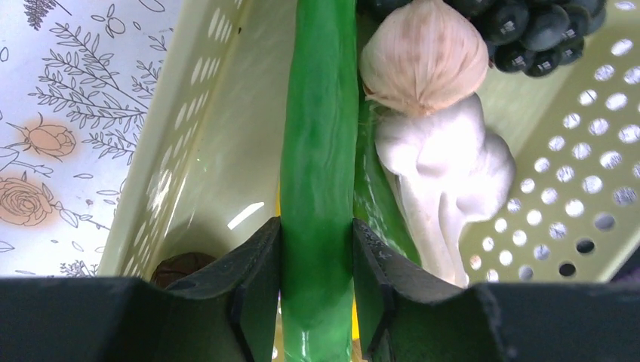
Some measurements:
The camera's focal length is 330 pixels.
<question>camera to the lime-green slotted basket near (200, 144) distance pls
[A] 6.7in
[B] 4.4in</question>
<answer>A</answer>
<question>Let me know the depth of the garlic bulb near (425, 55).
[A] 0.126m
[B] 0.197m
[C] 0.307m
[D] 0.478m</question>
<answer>A</answer>
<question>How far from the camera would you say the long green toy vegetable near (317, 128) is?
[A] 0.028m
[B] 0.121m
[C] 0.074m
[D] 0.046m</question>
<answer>B</answer>
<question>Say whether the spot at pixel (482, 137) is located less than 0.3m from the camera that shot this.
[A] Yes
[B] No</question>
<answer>A</answer>
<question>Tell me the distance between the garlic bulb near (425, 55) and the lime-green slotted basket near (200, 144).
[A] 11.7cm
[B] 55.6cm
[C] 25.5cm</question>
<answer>A</answer>
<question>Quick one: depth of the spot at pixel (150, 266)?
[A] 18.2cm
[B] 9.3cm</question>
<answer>A</answer>
